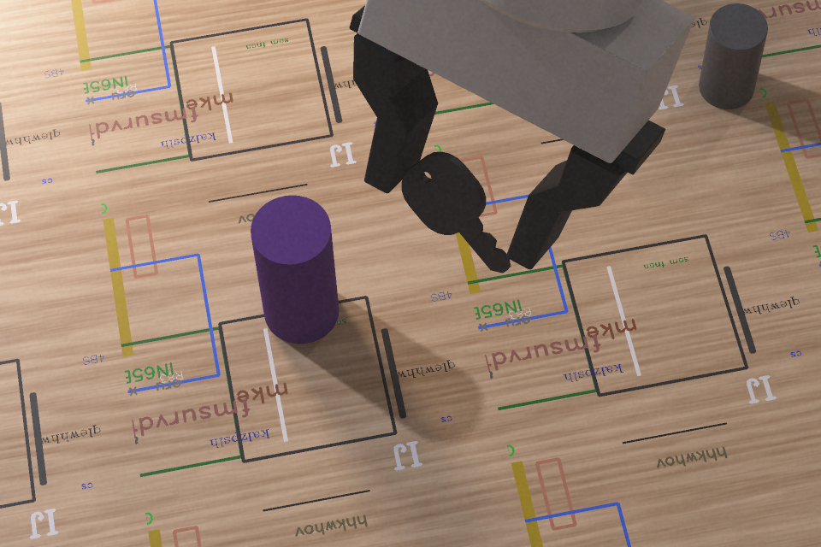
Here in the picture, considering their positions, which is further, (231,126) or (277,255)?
(231,126)

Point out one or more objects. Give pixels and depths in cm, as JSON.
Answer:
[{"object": "key", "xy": [451, 204], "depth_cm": 67.3}]

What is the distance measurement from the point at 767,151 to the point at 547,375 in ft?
0.566

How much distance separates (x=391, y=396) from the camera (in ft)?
3.301

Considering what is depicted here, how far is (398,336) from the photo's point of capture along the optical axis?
1.022 meters

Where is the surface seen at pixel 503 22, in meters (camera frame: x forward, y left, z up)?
(0.608, -0.027, 0.073)

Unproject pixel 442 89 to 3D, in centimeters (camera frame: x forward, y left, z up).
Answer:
(109.3, -1.7, 9.6)

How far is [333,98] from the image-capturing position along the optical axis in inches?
42.97

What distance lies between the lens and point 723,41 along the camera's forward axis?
1.040 meters

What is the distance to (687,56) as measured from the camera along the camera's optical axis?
110.1 cm

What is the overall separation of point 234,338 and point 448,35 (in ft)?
1.404

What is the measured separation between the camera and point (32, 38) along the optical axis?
3.654 ft

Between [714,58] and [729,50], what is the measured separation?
14mm

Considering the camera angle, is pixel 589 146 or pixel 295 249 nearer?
pixel 589 146

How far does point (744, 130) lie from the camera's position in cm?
107.7

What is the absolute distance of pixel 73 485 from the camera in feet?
3.234

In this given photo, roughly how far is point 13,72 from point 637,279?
13.66 inches

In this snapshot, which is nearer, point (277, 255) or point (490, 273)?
point (277, 255)
